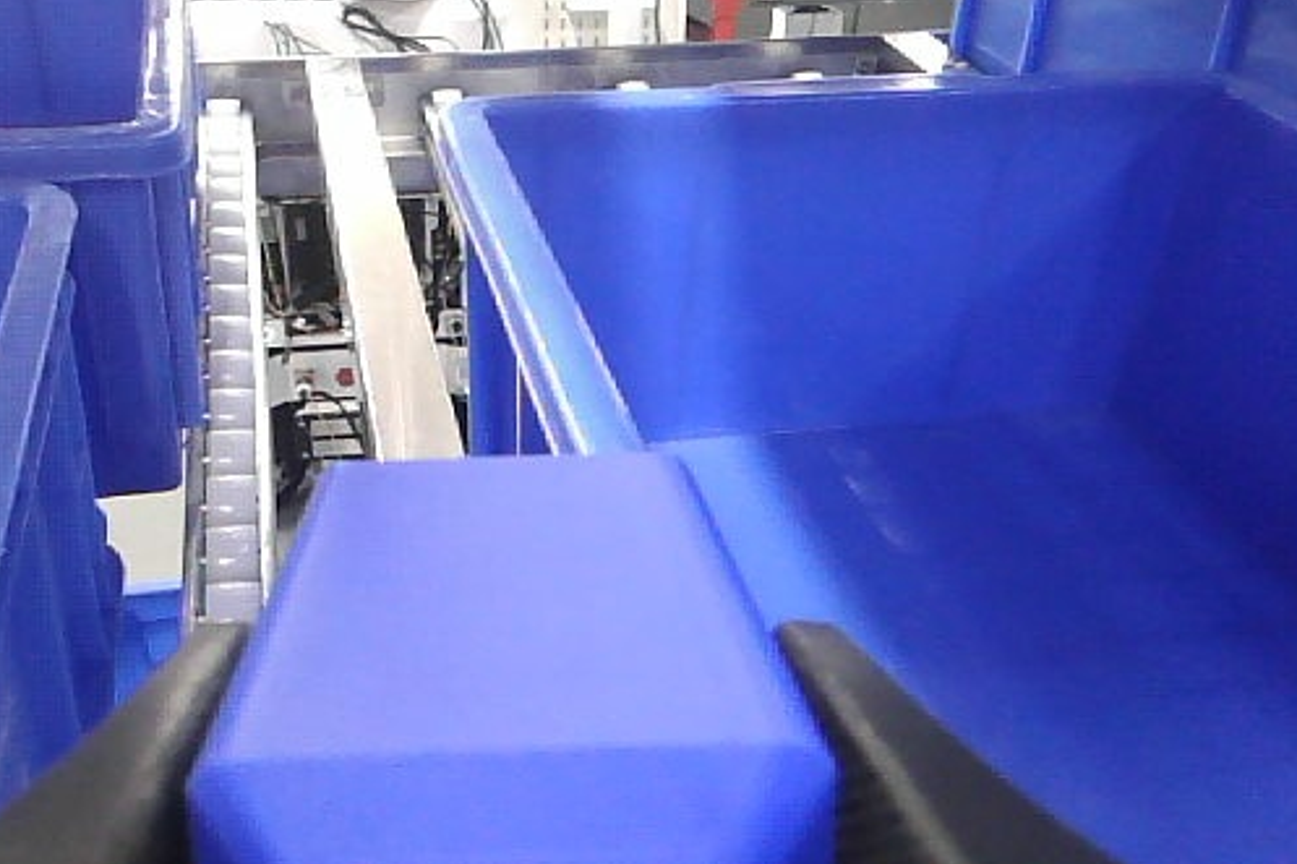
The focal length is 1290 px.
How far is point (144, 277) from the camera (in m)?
0.492
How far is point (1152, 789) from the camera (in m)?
0.430
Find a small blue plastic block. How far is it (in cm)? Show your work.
Pixel: (504, 732)
Edge pixels: (199, 763), (831, 763)
Size in the image = 831 - 199 = 632 px
True size ≈ 4.1 cm
Distance = focal length · true size / size in the image = 1290 · 4.1 / 632 = 8.4 cm
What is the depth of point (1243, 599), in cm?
51.3
